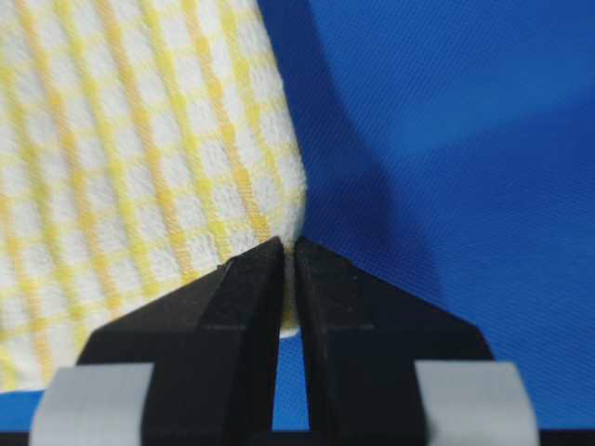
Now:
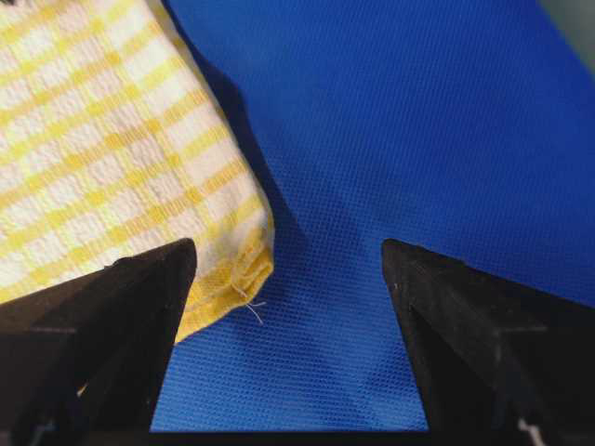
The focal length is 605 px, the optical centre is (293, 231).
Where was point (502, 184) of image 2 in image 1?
out of view
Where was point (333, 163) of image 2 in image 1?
out of view
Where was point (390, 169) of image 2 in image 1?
out of view
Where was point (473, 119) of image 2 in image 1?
out of view
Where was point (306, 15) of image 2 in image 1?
out of view
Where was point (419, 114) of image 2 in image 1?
out of view
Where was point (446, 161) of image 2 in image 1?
out of view
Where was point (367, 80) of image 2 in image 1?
out of view
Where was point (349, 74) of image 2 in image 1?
out of view
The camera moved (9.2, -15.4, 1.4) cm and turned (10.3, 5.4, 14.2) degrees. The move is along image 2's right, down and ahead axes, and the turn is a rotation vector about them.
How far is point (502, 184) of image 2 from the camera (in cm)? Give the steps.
Match in image 1: out of view, so can't triangulate
Depth ~ 20.1 cm
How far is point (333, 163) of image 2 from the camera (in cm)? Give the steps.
Match in image 1: out of view, so can't triangulate
Depth ~ 20.4 cm
